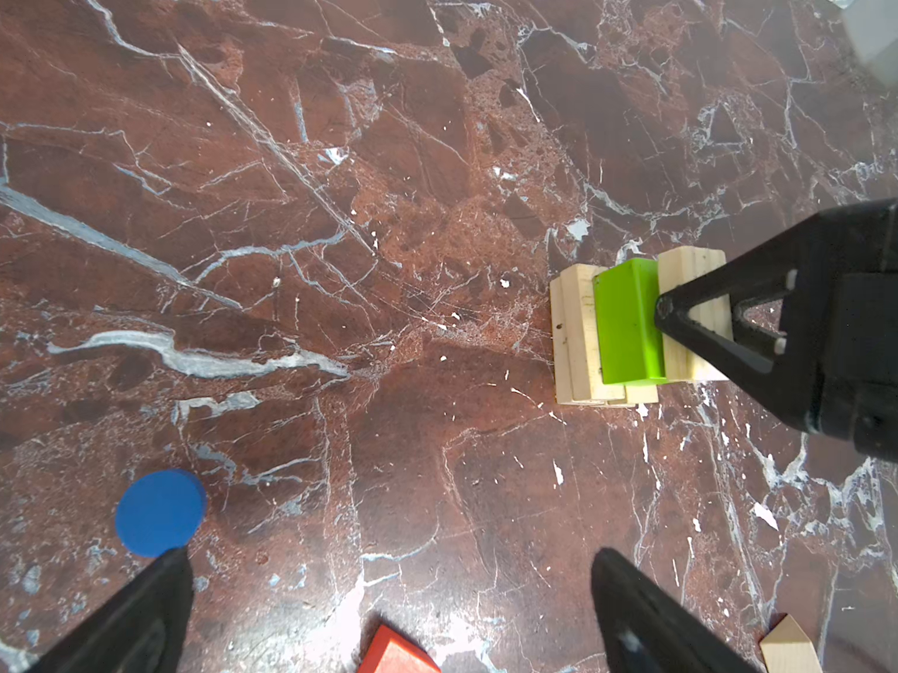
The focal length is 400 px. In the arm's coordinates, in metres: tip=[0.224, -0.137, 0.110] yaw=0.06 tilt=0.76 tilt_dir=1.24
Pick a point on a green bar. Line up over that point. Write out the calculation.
Green bar: at (626, 288)
Spot straight below the gripper: (316, 511)
Gap right in the picture ≈ 0.152 m
Gap up in the picture ≈ 0.105 m
Picture right, in the arm's axes = (cos(yaw), sin(yaw)) = (cos(0.06), sin(0.06)) = (0.998, 0.060)
Picture up, in the arm's axes = (-sin(yaw), cos(yaw)) = (-0.060, 0.998)
Move = gap right · picture right + gap up · picture up = 0.152 · (0.998, 0.060) + 0.105 · (-0.060, 0.998) = (0.145, 0.114) m
Goal = tip + move = (0.224, -0.137) + (0.145, 0.114) = (0.369, -0.023) m
Distance to move = √(0.145² + 0.114²) = 0.184 m
Lined up already (within 0.02 m)? 0.184 ≥ 0.02, so no
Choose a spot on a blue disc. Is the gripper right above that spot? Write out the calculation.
Blue disc: at (161, 508)
Spot straight below the gripper: (316, 511)
Gap right in the picture ≈ -0.064 m
Gap up in the picture ≈ 0.006 m
Picture right, in the arm's axes = (cos(yaw), sin(yaw)) = (cos(0.06), sin(0.06)) = (0.998, 0.060)
Picture up, in the arm's axes = (-sin(yaw), cos(yaw)) = (-0.060, 0.998)
Move = gap right · picture right + gap up · picture up = -0.064 · (0.998, 0.060) + 0.006 · (-0.060, 0.998) = (-0.064, 0.002) m
Goal = tip + move = (0.224, -0.137) + (-0.064, 0.002) = (0.160, -0.135) m
Distance to move = √((-0.064)² + 0.002²) = 0.064 m
Lined up (within 0.02 m)? 0.064 ≥ 0.02, so no
